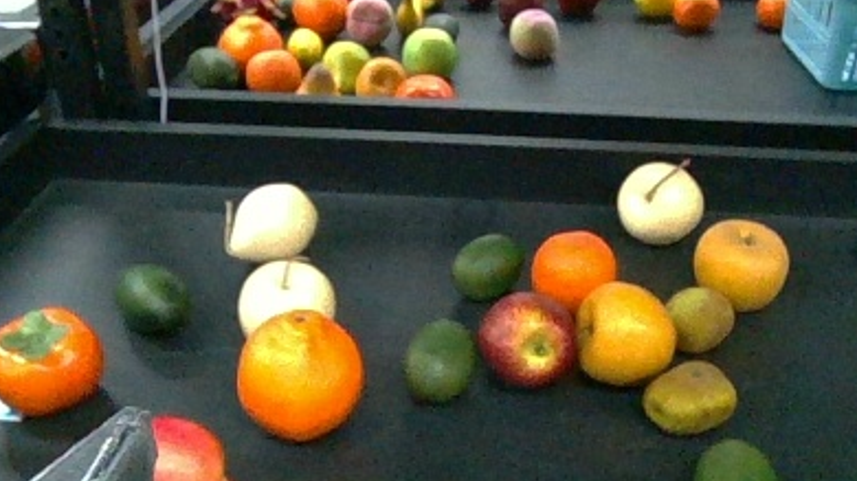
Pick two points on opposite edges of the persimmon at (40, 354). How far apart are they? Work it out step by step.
Actual size ≈ 8.5 cm
Edges: (23, 314), (63, 409)
Size in pixels = √((63 - 23)² + (409 - 314)²) = 103 px
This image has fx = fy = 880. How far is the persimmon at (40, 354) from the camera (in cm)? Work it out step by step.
Depth = focal length · actual size / size in pixels = 880 · 8.5 / 103 = 72.6 cm
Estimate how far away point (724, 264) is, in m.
0.883
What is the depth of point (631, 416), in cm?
74.4
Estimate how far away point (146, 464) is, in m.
0.100
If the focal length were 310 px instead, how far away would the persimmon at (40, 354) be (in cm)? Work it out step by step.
Depth = focal length · actual size / size in pixels = 310 · 8.5 / 103 = 25.6 cm
